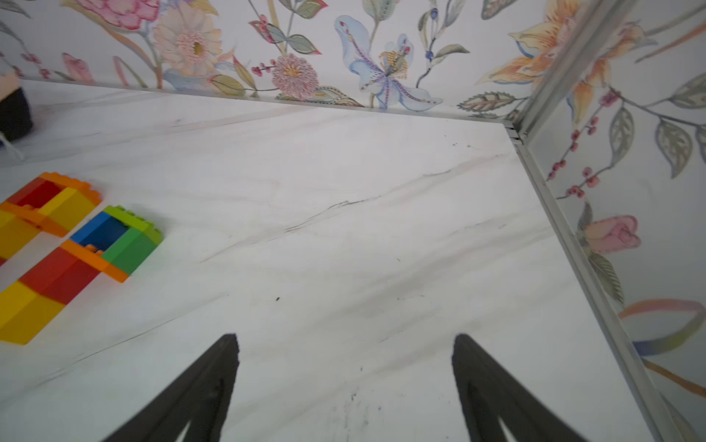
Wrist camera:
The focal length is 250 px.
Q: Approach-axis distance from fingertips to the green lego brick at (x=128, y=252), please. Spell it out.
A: six inches
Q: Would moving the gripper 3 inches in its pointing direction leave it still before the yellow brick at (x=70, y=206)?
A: yes
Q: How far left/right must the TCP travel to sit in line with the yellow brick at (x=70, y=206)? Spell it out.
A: thirteen inches left
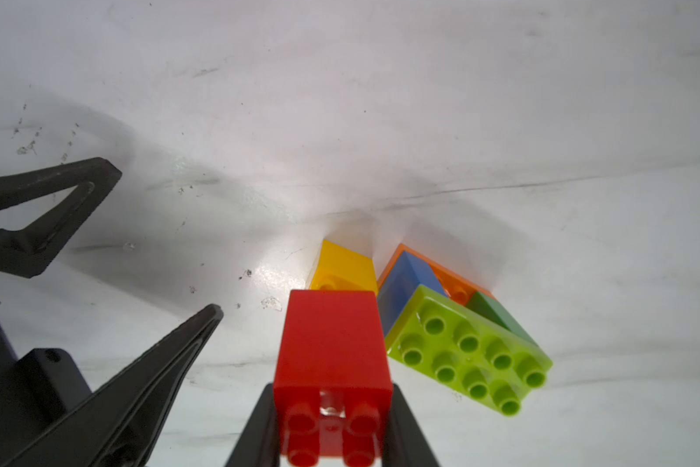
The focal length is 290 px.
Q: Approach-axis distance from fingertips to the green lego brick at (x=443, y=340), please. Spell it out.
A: one inch
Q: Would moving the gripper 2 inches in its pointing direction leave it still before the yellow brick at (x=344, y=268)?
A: yes
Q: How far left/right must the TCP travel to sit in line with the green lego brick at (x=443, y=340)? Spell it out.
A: two inches right
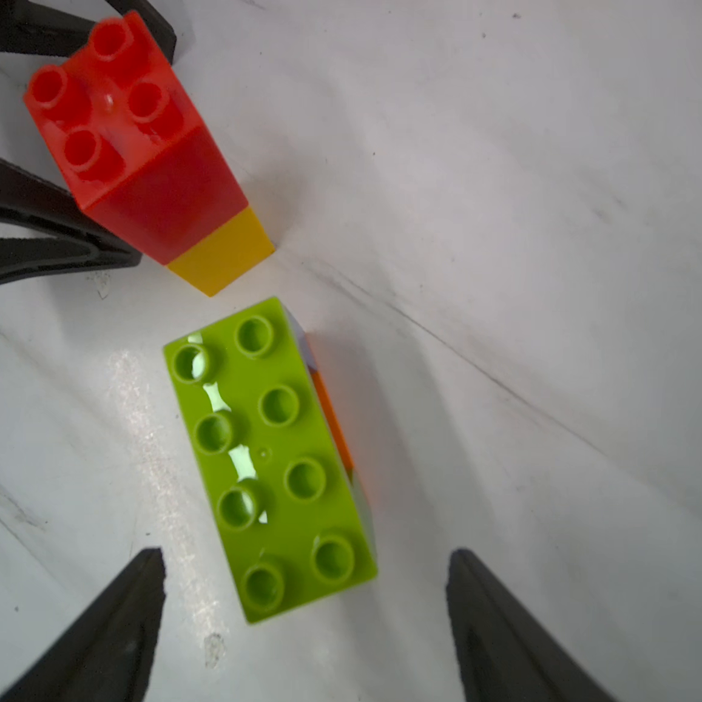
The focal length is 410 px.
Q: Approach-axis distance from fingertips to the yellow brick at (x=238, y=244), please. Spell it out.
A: three inches
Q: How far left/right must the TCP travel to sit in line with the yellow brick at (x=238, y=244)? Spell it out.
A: one inch left
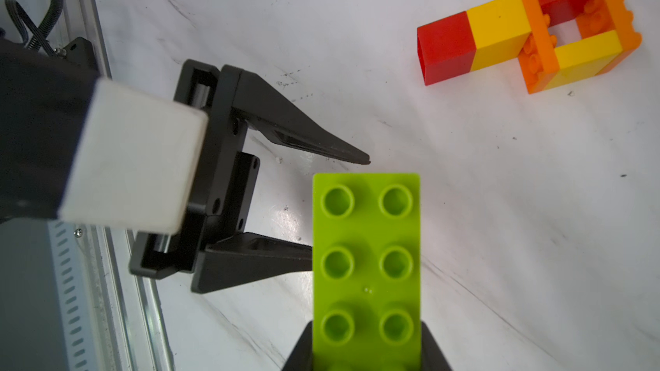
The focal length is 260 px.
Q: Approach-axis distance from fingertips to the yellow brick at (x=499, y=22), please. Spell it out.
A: six inches
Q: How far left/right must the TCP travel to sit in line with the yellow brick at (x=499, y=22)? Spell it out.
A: four inches right
